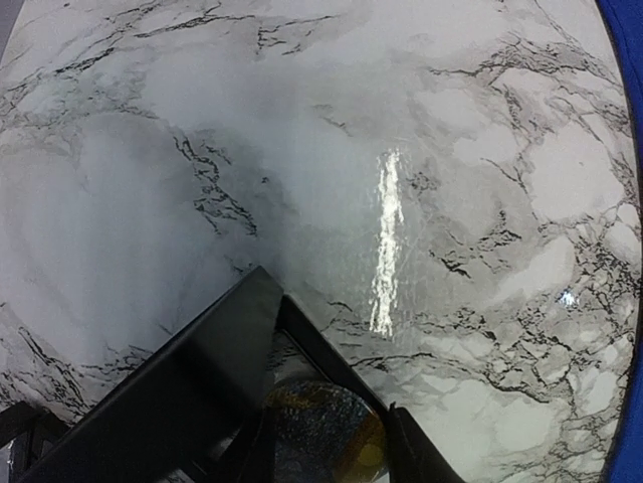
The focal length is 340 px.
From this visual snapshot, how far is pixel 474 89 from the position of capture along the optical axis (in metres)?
0.106

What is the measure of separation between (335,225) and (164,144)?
63mm

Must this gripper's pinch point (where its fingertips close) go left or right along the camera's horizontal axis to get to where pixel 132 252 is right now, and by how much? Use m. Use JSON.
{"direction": "left", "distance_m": 0.066}

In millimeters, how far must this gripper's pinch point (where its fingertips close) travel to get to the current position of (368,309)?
38

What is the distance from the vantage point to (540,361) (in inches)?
4.26

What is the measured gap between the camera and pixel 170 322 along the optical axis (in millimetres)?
101

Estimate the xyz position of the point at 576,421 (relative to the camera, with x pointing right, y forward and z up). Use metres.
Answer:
(0.111, 0.110, -0.077)

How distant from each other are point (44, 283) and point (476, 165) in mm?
165

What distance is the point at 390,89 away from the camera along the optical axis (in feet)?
0.343

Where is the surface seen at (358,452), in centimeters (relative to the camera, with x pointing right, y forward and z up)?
(0.9, 8.3, -5.7)

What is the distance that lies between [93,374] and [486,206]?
0.154 meters

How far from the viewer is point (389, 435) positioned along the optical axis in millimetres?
82

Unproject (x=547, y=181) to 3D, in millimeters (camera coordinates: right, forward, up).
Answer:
(83, 108, 25)

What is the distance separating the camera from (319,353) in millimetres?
102

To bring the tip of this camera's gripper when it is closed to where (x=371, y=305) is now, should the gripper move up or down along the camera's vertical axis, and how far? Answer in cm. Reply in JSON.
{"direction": "up", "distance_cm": 3.5}

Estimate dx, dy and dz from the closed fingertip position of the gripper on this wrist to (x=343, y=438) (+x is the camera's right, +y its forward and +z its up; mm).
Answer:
(3, -10, 1)

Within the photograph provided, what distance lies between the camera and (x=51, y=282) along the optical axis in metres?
0.098

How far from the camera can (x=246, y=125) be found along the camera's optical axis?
0.335 feet

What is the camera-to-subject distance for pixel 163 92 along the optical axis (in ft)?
0.330

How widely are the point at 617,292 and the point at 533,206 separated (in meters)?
0.062

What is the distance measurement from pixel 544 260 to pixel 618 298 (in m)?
0.051

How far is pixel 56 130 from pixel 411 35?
0.141 m
